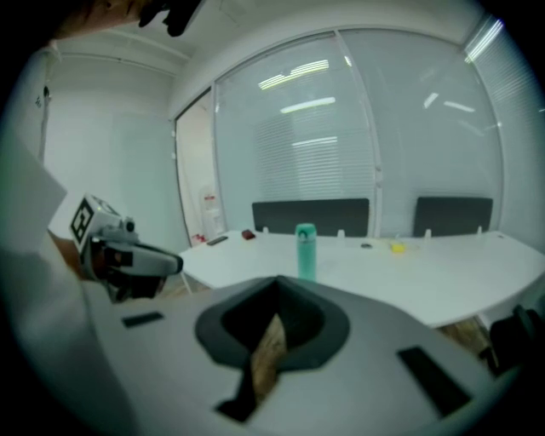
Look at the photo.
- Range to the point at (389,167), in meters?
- Roughly 0.568 m.
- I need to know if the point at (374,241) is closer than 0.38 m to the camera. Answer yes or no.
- No.
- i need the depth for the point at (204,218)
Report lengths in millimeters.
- Roughly 2217 mm.
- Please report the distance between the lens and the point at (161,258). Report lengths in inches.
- Roughly 5.0 in.
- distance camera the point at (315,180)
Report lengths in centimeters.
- Roughly 78.3 cm.
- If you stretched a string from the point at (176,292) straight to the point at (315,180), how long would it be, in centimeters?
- Roughly 205.0 cm.
